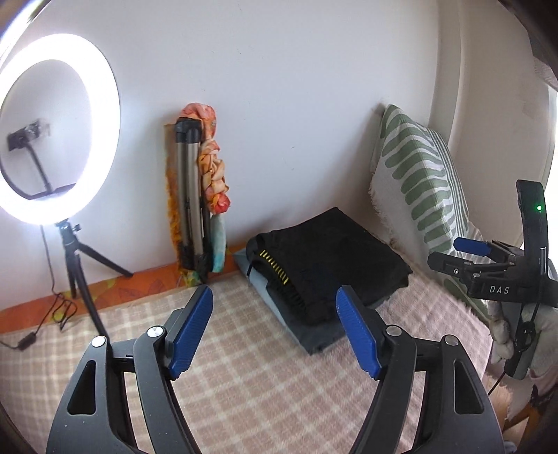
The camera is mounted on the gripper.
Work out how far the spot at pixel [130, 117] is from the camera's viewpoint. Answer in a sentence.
The camera is separated from the spot at pixel [130, 117] by 25 cm.
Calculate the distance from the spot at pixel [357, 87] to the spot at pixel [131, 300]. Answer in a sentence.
The spot at pixel [357, 87] and the spot at pixel [131, 300] are 73 cm apart.
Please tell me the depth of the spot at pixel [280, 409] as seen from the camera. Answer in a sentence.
The picture puts the spot at pixel [280, 409] at a depth of 22 cm.
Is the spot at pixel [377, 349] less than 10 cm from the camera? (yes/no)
yes
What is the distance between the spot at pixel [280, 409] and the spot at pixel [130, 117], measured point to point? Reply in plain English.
Straight-line distance, the spot at pixel [280, 409] to the spot at pixel [130, 117]: 49 cm.
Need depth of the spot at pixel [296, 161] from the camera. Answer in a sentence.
The z-distance from the camera to the spot at pixel [296, 161] is 49 cm.
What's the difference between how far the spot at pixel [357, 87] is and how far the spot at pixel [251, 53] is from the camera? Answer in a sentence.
From the camera, the spot at pixel [357, 87] is more distant than the spot at pixel [251, 53] by 16 cm.
